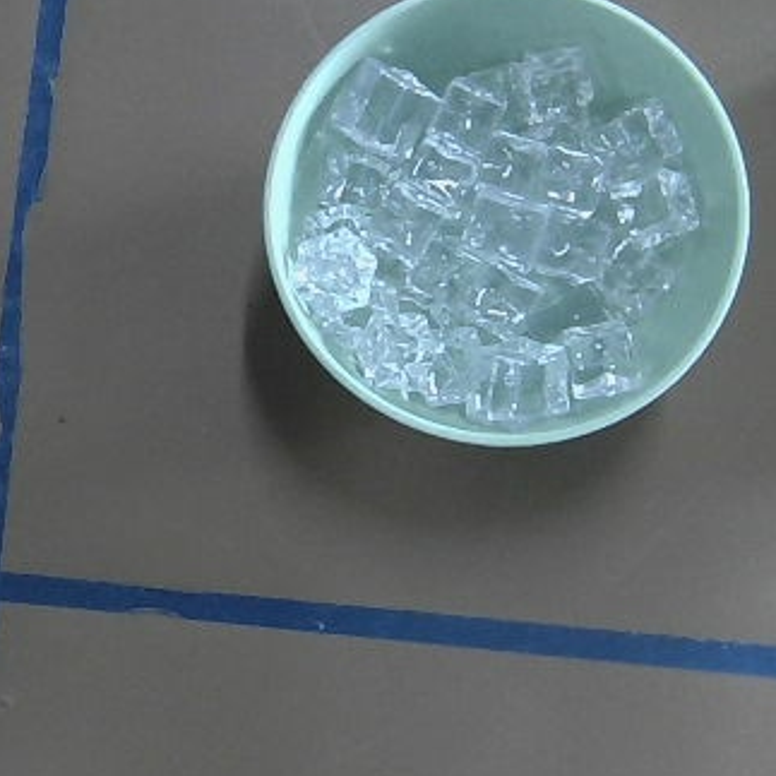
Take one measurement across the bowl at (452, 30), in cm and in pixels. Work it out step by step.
Real size ≈ 13.7 cm
Edges: (265, 212), (748, 212)
Size in pixels = 748 - 265 = 483 px
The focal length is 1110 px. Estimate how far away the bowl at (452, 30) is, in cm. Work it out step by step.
Depth = focal length · real size / size in pixels = 1110 · 13.7 / 483 = 31.5 cm
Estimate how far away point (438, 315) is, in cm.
33.7
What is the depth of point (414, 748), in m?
0.357
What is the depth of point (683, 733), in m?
0.351
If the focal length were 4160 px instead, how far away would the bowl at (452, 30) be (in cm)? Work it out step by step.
Depth = focal length · real size / size in pixels = 4160 · 13.7 / 483 = 118.0 cm
